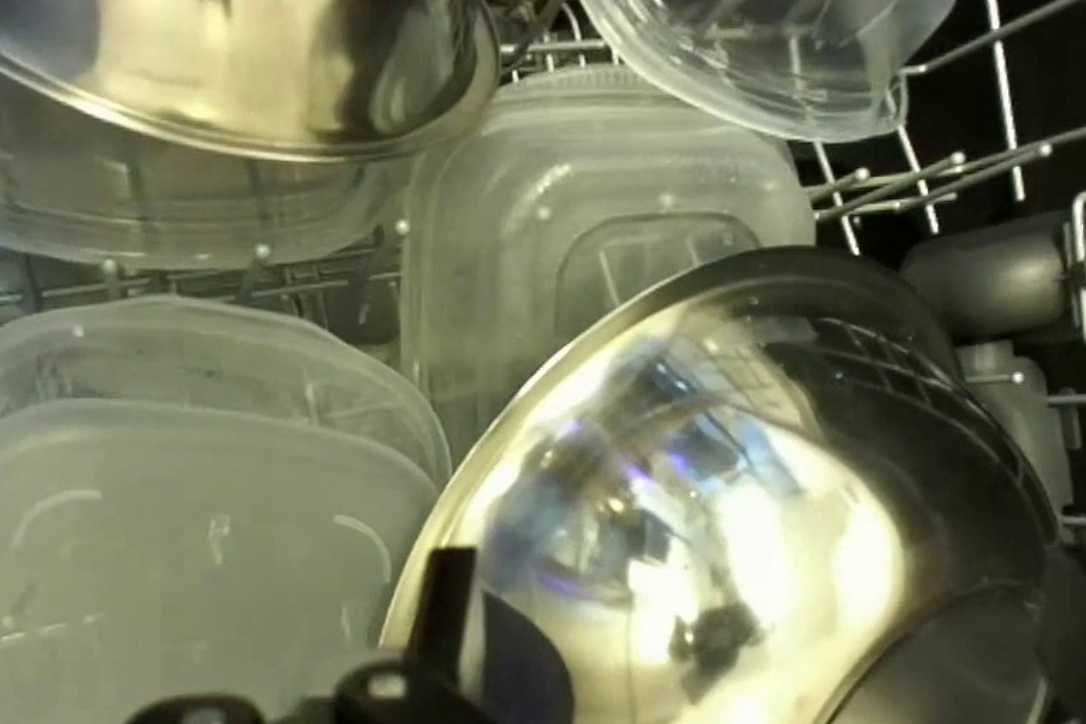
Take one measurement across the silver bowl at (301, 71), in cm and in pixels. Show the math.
True size ≈ 14.4 cm
Edges: (3, 71), (495, 71)
Size in the image = 495 − 3 = 492 px
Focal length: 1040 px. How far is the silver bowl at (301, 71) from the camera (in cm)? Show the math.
Distance = focal length × true size / size in the image = 1040 × 14.4 / 492 = 30.4 cm
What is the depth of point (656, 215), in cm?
32.8
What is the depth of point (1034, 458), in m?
0.447
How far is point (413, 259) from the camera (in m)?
0.346
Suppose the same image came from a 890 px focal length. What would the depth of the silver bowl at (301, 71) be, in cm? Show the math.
Distance = focal length × true size / size in the image = 890 × 14.4 / 492 = 26.0 cm
